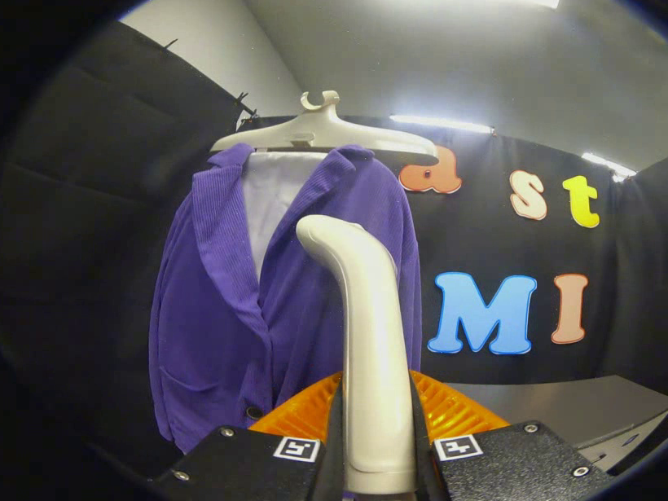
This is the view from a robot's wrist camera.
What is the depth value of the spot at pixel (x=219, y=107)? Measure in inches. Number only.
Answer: 37.6
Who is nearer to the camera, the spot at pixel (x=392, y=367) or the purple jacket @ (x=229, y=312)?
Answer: spot at pixel (x=392, y=367)
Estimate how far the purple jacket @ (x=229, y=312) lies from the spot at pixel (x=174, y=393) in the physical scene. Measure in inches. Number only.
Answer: 7.2
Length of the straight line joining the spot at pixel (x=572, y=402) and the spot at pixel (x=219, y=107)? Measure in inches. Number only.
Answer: 63.4
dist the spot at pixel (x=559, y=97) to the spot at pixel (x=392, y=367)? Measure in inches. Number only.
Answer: 105.4
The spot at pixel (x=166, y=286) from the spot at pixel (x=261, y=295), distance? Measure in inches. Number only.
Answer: 6.3
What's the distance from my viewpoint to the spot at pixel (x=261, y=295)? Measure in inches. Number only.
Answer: 11.3
